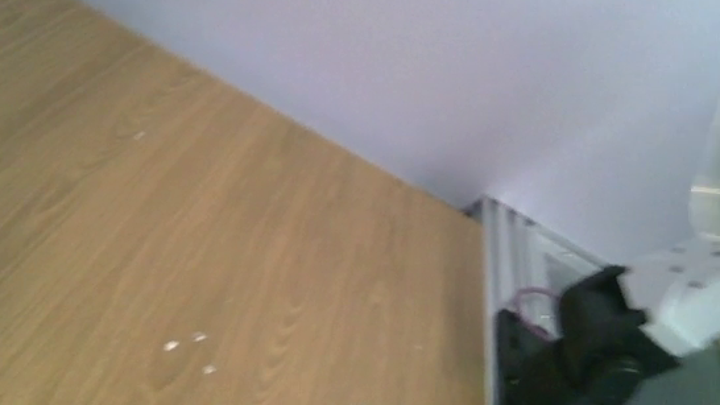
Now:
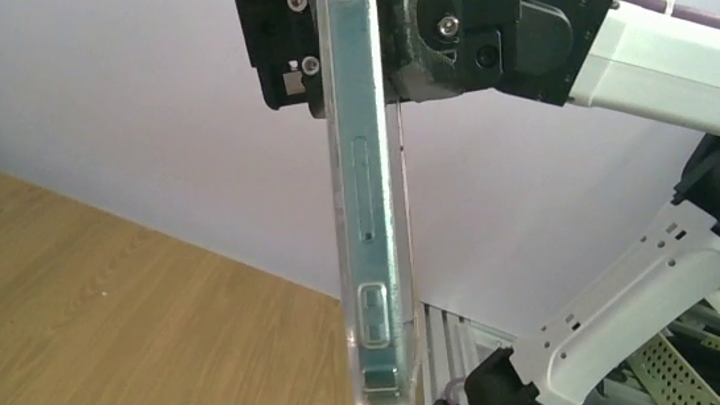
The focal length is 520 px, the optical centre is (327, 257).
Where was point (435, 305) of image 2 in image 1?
[501, 201]
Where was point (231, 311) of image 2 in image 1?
[284, 177]
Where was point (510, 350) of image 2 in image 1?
[623, 268]
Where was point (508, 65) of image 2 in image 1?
moved
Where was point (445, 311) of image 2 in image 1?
[511, 210]
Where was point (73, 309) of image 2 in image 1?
[104, 148]
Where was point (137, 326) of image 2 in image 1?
[178, 179]
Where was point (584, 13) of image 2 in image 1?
moved
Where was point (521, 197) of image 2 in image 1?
[644, 89]
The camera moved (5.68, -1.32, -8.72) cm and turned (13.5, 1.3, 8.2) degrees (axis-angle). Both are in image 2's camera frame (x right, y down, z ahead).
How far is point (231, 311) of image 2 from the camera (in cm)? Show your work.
Match in image 1: (284, 177)
Lens distortion: small
With the camera's turn undone = (284, 177) rotated by (-13.5, -1.3, -8.2) degrees = (270, 308)
Shift in x = 270 − 231 = 39 px
Pixels from centre = 270 − 327 = -57 px
Depth = (focal length × move right − pixels from centre × move ahead) ÷ shift = (520 × 5.68 − (-57) × (-8.72)) ÷ 39 = (2953.6 − 497.04) ÷ 39 = 2456.56 ÷ 39 = 63.0 cm
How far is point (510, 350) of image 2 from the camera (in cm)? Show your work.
Match in image 1: (623, 268)
Lens distortion: small
With the camera's turn undone = (623, 268) rotated by (-13.5, -1.3, -8.2) degrees = (622, 349)
Shift in x = 622 − 510 = 112 px
Pixels from centre = 622 − 327 = 295 px
Depth = (focal length × move right − pixels from centre × move ahead) ÷ shift = (520 × 5.68 − 295 × (-8.72)) ÷ 112 = (2953.6 − (-2572.4)) ÷ 112 = 5526 ÷ 112 = 49.3 cm
